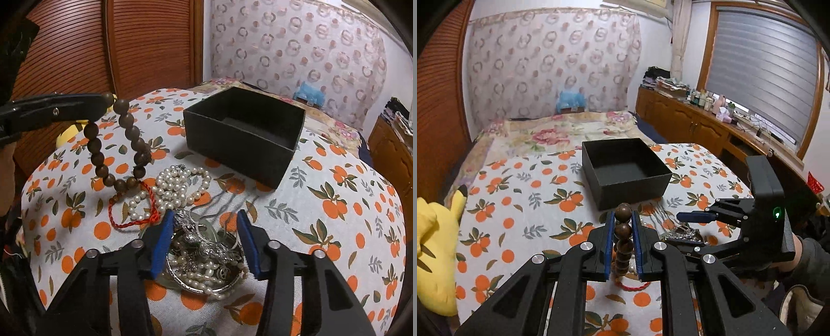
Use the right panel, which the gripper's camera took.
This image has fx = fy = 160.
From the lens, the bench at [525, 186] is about 26 centimeters away.
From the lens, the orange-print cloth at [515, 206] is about 22 centimeters away.
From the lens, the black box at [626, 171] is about 34 centimeters away.
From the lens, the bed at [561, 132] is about 107 centimeters away.
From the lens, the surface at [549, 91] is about 163 centimeters away.
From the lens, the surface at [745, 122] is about 122 centimeters away.
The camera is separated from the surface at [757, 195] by 9 centimeters.
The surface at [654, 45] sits 169 centimeters from the camera.
